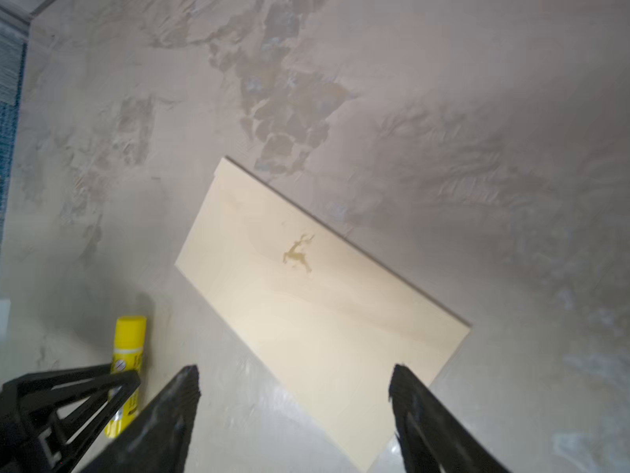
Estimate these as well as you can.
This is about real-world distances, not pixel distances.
| Euclidean pixel (24, 322)–pixel (135, 52) | 42 cm |
| deeper object, pixel (2, 216) vs pixel (197, 246) | Pixel (2, 216) |
| front-most of pixel (117, 231), pixel (423, 263) | Pixel (423, 263) |
| distance from camera to pixel (135, 52) | 31 cm |
| less depth (pixel (24, 322) vs pixel (368, 404)) | Pixel (368, 404) |
| distance pixel (368, 404) to pixel (197, 246) | 19 cm |
| pixel (117, 231) ↔ pixel (2, 216) distance | 45 cm |
